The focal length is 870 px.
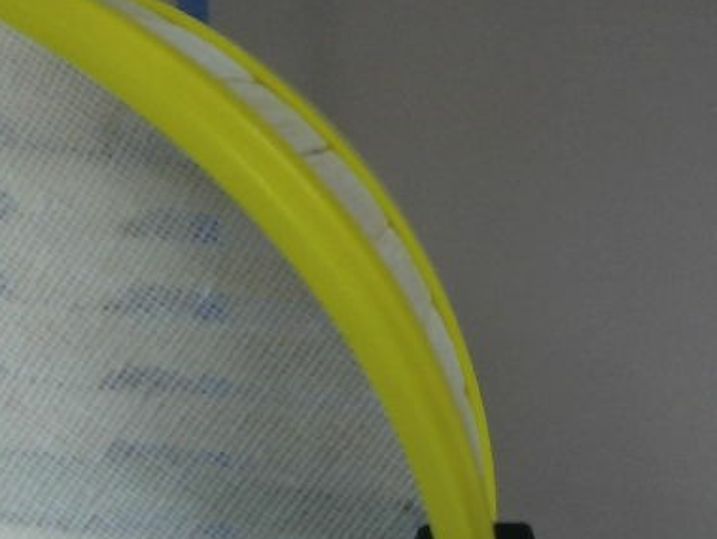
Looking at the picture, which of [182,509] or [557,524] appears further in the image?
[557,524]

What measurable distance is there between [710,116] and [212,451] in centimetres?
20.0

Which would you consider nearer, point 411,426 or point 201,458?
point 411,426

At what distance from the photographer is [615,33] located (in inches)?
10.85

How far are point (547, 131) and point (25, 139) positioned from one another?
6.94 inches

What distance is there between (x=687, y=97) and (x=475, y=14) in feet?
0.242

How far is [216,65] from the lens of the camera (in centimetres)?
13.1

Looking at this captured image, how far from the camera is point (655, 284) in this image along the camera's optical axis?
0.284m

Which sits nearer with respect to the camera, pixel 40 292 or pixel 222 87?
pixel 222 87

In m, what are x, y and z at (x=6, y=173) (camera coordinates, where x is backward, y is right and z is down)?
(-0.155, -0.061, -0.017)

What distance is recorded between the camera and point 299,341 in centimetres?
15.1

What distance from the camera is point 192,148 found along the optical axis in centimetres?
11.4

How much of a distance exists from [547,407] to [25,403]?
0.180 m

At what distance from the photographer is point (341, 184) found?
127 mm

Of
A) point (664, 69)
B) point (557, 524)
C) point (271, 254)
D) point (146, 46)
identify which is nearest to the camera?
point (146, 46)

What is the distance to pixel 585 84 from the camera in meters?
0.278

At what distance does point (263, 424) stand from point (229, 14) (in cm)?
17.2

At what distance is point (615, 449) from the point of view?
0.955 ft

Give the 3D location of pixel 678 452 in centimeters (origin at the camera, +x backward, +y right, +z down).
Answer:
(-28.9, 10.7, 6.2)

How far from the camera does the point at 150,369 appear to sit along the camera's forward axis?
0.158 metres

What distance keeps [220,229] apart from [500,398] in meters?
0.167

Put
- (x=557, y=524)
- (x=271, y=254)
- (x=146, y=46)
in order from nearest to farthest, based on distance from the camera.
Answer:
(x=146, y=46), (x=271, y=254), (x=557, y=524)

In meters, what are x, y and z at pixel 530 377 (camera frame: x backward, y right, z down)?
(-0.291, 0.058, 0.036)
